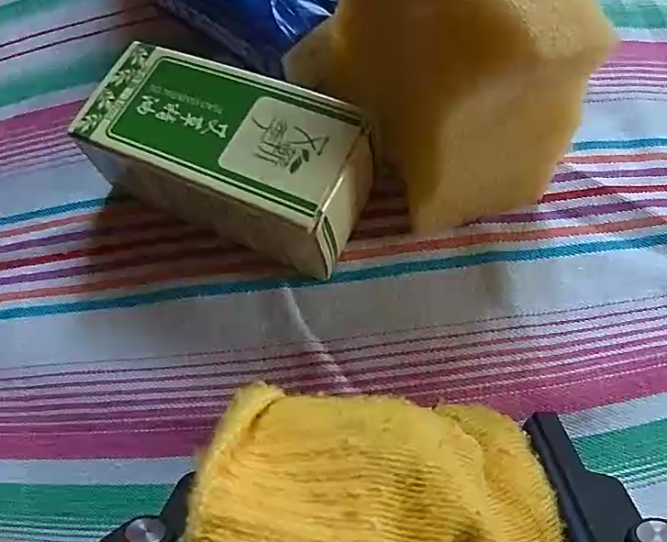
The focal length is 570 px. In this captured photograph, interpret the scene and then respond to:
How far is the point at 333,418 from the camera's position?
3.35 inches

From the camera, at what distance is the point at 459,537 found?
70 mm

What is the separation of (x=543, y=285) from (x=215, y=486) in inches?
3.60

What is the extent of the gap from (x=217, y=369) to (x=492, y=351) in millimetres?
64

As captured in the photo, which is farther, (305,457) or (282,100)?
(282,100)

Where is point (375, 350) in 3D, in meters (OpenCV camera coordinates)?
(0.010, 0.018, 0.129)

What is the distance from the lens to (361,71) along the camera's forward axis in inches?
4.68

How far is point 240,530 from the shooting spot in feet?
0.229

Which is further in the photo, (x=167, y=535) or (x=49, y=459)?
(x=49, y=459)

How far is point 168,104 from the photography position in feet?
0.407

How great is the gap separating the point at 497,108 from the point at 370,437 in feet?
0.198

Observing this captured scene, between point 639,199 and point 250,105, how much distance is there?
0.102 m

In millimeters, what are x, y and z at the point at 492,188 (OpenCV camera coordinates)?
(36, -19, 124)

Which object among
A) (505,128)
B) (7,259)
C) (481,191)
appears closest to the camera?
(505,128)

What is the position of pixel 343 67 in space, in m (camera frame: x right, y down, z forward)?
(0.002, -0.047, 0.126)

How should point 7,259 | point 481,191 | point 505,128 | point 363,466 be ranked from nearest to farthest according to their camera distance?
point 363,466 < point 505,128 < point 481,191 < point 7,259

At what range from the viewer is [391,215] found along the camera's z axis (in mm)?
140

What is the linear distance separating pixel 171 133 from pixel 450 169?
6.2 cm

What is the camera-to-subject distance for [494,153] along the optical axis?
0.110 meters

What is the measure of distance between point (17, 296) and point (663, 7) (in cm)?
22.7

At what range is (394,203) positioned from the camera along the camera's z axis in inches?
5.56

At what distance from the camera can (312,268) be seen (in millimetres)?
131

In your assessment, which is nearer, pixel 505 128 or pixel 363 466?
pixel 363 466
